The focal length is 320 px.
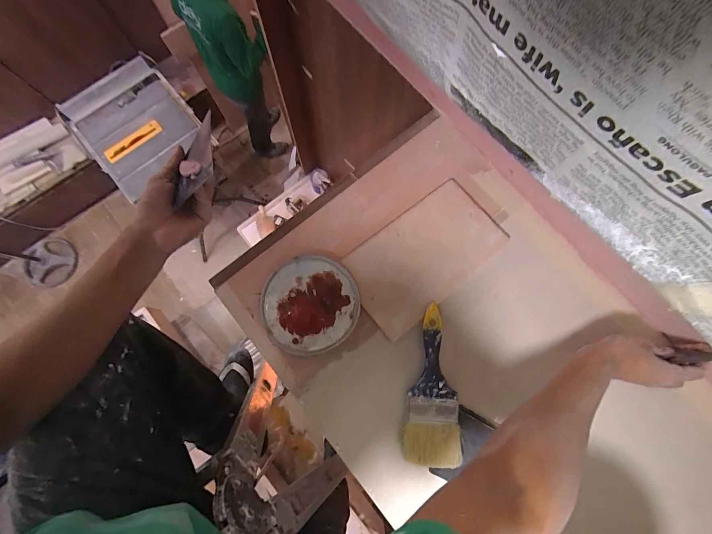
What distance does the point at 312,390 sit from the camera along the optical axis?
50.7cm

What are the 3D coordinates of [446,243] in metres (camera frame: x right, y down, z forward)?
(0.148, -0.037, 0.527)

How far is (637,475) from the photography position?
45.7cm

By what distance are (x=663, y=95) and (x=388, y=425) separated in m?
0.49

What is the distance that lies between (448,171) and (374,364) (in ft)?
1.14

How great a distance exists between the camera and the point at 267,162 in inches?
95.83

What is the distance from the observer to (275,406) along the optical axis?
2.21 meters

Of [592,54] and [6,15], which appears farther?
[6,15]

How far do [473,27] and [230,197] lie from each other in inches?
92.25

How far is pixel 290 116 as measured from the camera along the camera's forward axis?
4.744 ft

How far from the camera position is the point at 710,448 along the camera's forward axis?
0.47 meters

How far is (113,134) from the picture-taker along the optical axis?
159.4 cm

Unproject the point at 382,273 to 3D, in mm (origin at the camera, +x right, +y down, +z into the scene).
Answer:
(44, 10, 523)

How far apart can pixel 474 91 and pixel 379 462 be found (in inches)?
19.09

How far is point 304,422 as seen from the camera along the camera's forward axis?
2.27 m

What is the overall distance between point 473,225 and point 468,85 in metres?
0.39

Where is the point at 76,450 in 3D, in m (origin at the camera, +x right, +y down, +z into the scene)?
(-0.329, 0.216, 0.381)

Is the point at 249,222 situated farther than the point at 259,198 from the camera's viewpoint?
No

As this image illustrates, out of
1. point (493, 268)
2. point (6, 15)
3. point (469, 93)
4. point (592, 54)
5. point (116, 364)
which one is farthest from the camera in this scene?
point (6, 15)

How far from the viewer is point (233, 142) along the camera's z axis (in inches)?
89.04

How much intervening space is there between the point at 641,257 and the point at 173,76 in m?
2.21

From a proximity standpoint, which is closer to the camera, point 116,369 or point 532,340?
point 116,369

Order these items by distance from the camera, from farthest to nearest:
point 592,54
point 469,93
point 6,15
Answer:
1. point 6,15
2. point 469,93
3. point 592,54
